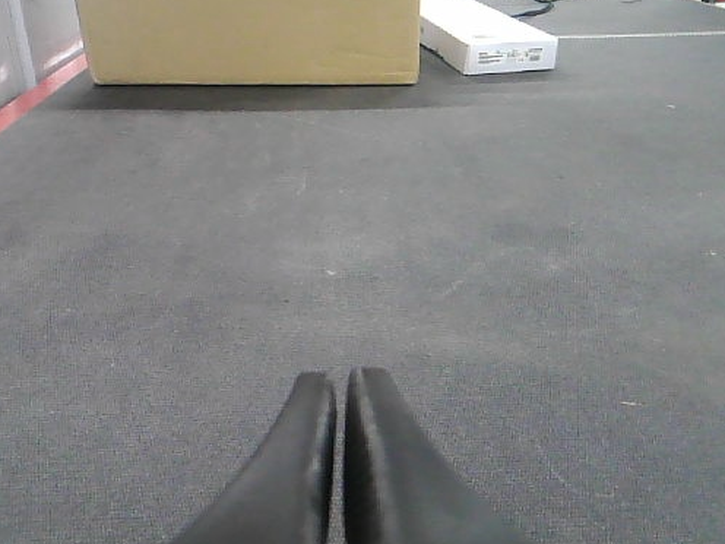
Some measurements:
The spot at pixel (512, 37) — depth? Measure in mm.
Approximately 1050 mm.
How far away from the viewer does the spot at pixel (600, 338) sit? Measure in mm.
Approximately 432 mm.
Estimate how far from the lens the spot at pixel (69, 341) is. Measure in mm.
Approximately 431 mm.
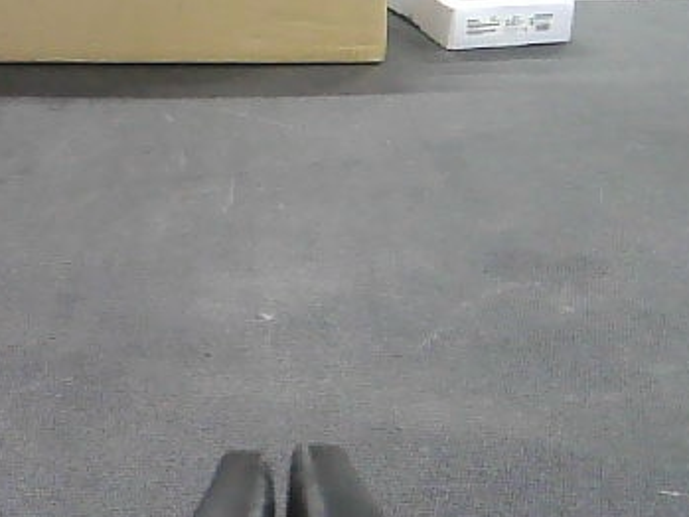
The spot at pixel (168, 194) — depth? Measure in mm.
Approximately 665 mm.
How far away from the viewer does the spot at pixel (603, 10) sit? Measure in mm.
Approximately 1235 mm.
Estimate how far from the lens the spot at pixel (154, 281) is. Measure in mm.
Approximately 540 mm.
